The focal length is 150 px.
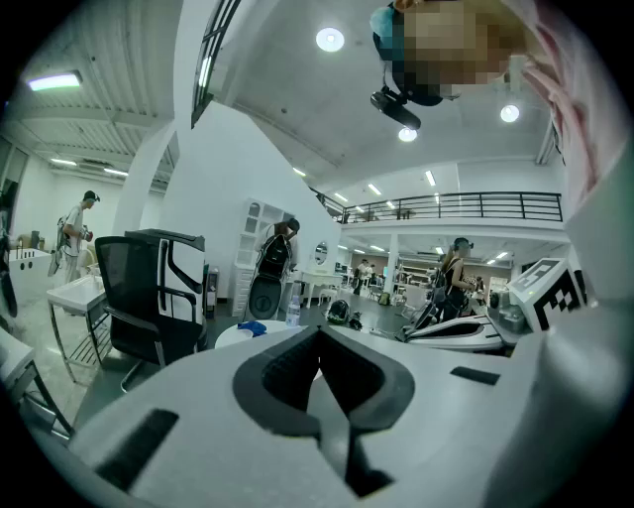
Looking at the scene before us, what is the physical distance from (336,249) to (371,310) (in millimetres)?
1860

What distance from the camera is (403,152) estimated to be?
448.1 cm

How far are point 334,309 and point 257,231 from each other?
1.946 meters

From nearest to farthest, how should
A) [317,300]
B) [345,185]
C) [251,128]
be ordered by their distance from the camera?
[251,128] → [317,300] → [345,185]

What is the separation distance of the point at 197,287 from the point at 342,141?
249.56 inches

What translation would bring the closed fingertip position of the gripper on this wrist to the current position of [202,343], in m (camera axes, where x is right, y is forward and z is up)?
(-1.043, 0.926, -0.784)

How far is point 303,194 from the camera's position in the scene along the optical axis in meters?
3.245

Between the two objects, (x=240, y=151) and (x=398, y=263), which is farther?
(x=398, y=263)

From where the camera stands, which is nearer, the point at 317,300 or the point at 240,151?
the point at 240,151

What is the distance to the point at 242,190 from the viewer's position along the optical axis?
2.385 m

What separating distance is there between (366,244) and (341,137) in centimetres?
436.9

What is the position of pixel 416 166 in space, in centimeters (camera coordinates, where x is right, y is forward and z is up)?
(374.2, 450.6, 320.5)

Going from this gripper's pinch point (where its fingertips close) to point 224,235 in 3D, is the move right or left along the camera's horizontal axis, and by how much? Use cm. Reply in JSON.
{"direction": "left", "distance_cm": 155.3}

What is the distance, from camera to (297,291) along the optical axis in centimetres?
284.8

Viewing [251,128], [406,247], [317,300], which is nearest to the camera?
[251,128]

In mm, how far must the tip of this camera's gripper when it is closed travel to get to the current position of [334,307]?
2716

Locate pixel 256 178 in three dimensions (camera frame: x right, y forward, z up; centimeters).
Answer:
(-112.4, 251.4, 138.1)

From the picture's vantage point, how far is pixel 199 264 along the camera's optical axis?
110.9 cm

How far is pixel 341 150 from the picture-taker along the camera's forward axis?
5361 millimetres

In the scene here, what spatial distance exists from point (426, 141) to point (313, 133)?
13.386 ft

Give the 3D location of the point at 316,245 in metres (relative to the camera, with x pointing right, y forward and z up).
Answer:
(0.004, 3.578, 0.154)

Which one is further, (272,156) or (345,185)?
(345,185)

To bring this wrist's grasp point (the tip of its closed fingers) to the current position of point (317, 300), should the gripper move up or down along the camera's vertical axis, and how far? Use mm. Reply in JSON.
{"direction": "down", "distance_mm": 1096}

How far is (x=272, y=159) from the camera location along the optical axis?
106.15 inches

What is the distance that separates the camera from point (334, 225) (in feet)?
13.084

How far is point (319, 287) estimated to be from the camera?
3.303m

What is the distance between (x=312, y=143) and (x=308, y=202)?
3827mm
